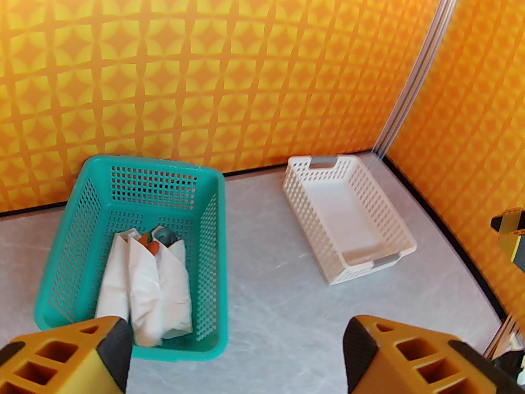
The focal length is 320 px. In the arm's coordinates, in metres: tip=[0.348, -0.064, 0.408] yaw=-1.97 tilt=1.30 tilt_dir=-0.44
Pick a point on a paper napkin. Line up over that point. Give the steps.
Paper napkin: at (148, 288)
Spot straight below the gripper: below the picture
Offset right in the picture ≈ -0.048 m
Offset up in the picture ≈ 0.181 m
Picture right, in the arm's axes = (cos(yaw), sin(yaw)) = (cos(-1.97), sin(-1.97)) = (-0.389, -0.921)
Picture up, in the arm's axes = (-sin(yaw), cos(yaw)) = (0.921, -0.389)
Move = offset right * picture right + offset up * picture up = -0.048 * (-0.389, -0.921) + 0.181 * (0.921, -0.389) = (0.185, -0.026) m
Goal = tip + move = (0.348, -0.064) + (0.185, -0.026) = (0.533, -0.090) m
Length of the move = sqrt(0.185^2 + (-0.026)^2) = 0.187 m
Lined up already (within 0.02 m)? 0.187 >= 0.02, so no
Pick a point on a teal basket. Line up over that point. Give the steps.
Teal basket: at (208, 246)
Spot straight below the gripper: below the picture
Offset right in the picture ≈ 0.043 m
Offset up in the picture ≈ 0.263 m
Picture right, in the arm's axes = (cos(yaw), sin(yaw)) = (cos(-1.97), sin(-1.97)) = (-0.389, -0.921)
Picture up, in the arm's axes = (-sin(yaw), cos(yaw)) = (0.921, -0.389)
Move = offset right * picture right + offset up * picture up = 0.043 * (-0.389, -0.921) + 0.263 * (0.921, -0.389) = (0.225, -0.142) m
Goal = tip + move = (0.348, -0.064) + (0.225, -0.142) = (0.573, -0.206) m
Length of the move = sqrt(0.225^2 + (-0.142)^2) = 0.266 m
Lined up already (within 0.02 m)? 0.266 >= 0.02, so no
